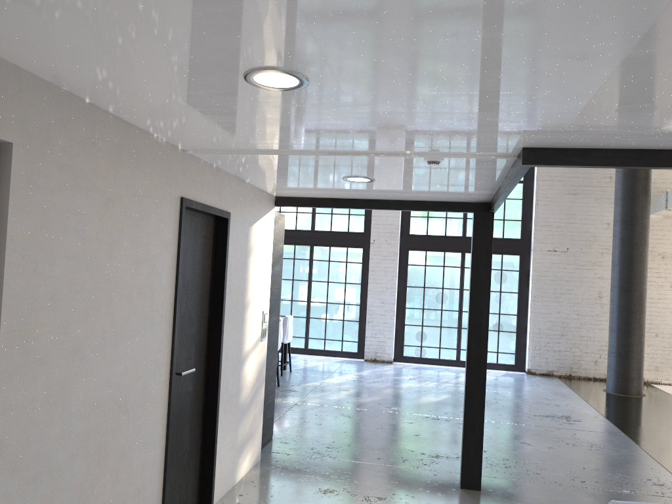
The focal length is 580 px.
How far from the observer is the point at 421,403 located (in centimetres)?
769

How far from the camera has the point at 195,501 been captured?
12.6 ft

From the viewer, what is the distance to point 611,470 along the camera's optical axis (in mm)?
5252

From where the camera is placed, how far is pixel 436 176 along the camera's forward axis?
369 cm

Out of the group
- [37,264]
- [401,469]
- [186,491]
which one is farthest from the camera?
[401,469]

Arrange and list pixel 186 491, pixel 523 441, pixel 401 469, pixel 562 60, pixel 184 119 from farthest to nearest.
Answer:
pixel 523 441
pixel 401 469
pixel 186 491
pixel 184 119
pixel 562 60

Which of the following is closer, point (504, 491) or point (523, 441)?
point (504, 491)

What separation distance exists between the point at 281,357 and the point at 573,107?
7.54 metres

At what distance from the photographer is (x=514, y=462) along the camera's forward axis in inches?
210

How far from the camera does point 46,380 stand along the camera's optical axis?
7.30 ft

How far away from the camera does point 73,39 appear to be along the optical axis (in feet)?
5.68

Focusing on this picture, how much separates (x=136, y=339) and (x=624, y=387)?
8436 millimetres

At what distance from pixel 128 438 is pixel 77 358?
639 millimetres

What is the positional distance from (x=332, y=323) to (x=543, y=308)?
13.2 feet

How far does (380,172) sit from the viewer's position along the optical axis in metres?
3.66

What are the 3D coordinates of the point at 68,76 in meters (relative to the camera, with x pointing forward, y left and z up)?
(2.08, 0.96, 0.66)

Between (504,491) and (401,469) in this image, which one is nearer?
(504,491)

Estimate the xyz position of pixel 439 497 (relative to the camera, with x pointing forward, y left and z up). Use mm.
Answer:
(4382, -778, -1778)

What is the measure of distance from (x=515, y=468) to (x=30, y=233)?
4531 mm

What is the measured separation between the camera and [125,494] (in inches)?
112

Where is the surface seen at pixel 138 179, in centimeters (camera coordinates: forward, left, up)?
(281, 96, 39)

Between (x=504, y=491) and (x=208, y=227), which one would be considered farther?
(x=504, y=491)

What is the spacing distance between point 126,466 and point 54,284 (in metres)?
1.09
